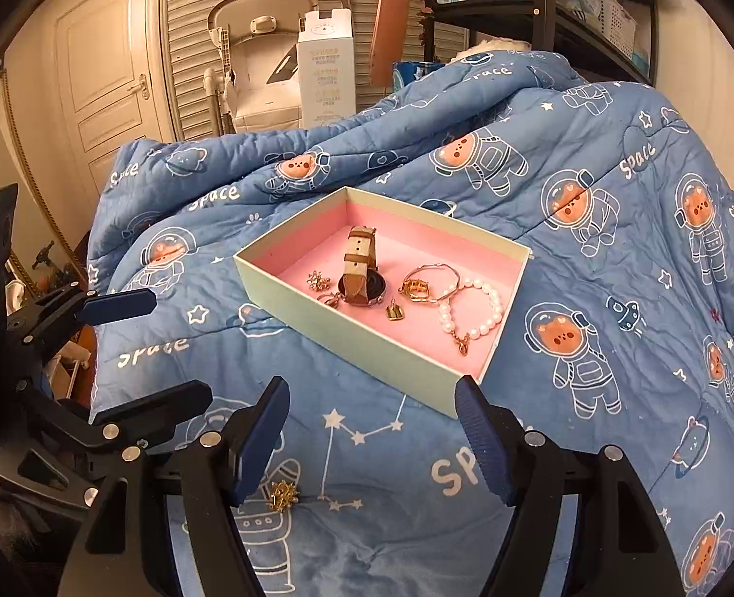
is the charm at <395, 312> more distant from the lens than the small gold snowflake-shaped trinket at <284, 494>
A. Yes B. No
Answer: A.
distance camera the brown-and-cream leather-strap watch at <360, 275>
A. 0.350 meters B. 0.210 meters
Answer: B.
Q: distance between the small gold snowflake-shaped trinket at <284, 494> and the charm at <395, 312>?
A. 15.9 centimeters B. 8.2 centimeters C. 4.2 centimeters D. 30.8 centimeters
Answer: A.
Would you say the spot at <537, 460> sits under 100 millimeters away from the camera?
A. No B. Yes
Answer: B.
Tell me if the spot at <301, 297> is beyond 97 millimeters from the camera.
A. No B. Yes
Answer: B.
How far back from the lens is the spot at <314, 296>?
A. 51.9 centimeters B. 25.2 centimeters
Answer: B.
